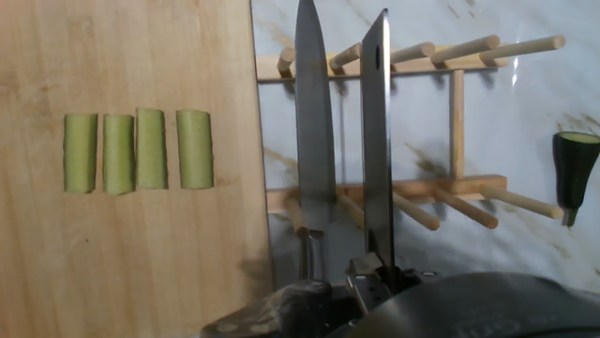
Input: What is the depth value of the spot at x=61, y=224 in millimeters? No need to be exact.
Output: Estimated at 340 millimeters.
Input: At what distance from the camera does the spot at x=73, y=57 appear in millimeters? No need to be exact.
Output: Close to 324 millimeters.
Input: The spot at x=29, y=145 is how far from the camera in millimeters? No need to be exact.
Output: Around 329 millimeters.
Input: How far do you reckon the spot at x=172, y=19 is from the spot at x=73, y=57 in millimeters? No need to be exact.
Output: About 80 millimeters, straight-line.
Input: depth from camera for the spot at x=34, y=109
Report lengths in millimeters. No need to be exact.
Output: Its depth is about 326 millimeters.
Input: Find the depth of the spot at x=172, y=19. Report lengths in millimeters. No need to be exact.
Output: 327 millimeters.
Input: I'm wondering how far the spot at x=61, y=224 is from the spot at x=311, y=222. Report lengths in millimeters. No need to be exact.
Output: ~199 millimeters
